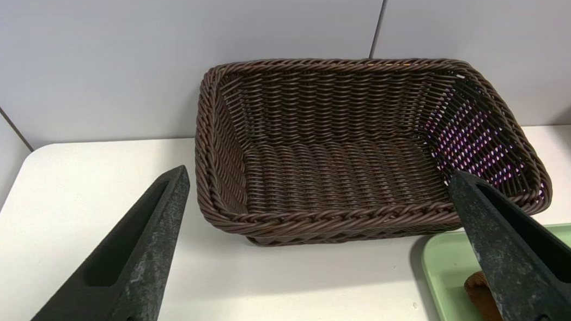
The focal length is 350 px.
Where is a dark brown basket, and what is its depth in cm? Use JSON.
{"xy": [336, 139], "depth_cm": 43.0}
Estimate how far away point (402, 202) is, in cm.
38.2
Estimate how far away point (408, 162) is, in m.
0.42
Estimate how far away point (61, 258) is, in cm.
33.6
